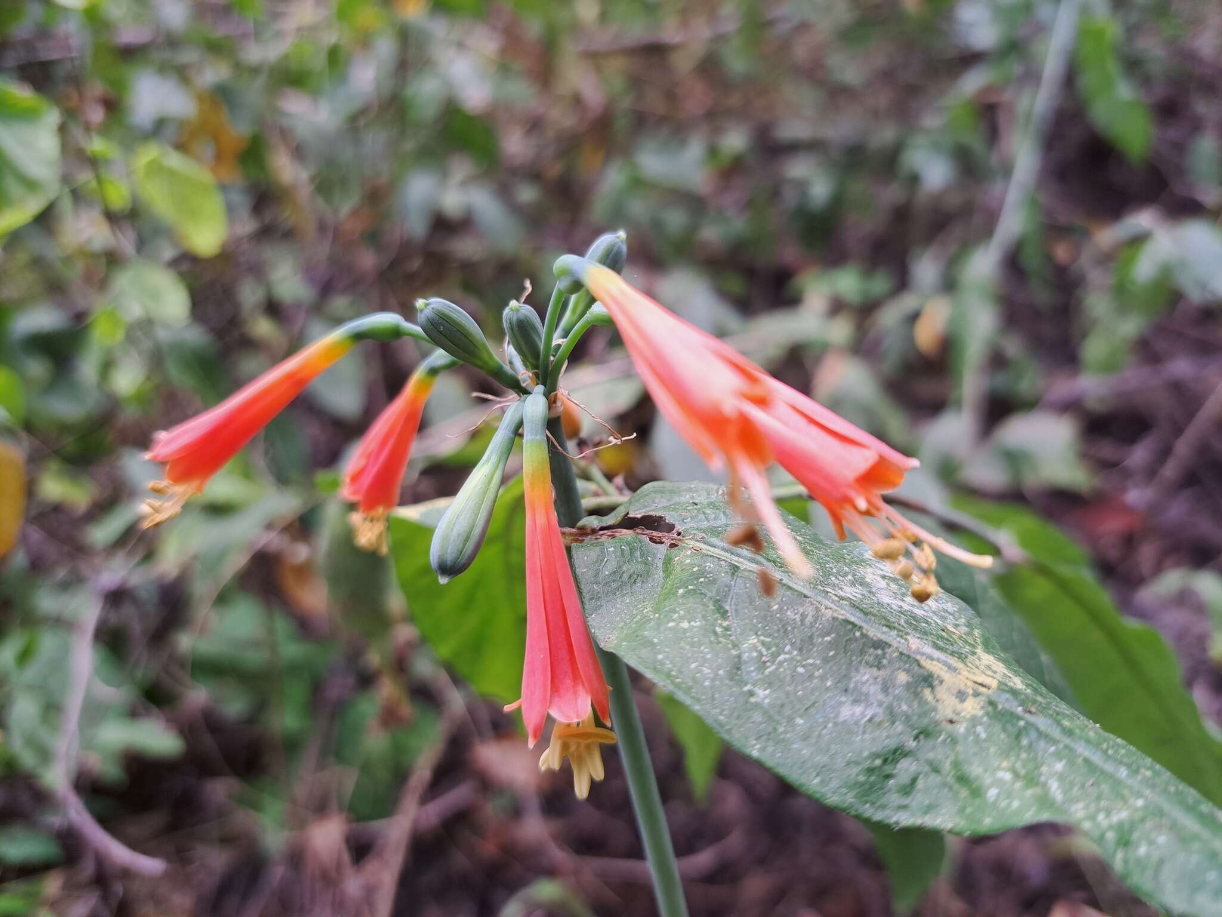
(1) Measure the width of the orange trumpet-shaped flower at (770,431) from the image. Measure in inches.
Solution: roughly 0.5 inches
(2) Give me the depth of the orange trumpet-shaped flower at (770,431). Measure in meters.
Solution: roughly 0.094 meters
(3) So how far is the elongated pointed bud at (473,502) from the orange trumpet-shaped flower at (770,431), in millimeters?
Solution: roughly 35 millimeters
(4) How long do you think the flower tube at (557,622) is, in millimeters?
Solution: roughly 45 millimeters
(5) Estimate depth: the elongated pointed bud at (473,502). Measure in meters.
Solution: roughly 0.103 meters
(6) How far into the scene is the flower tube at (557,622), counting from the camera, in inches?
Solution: roughly 4.1 inches
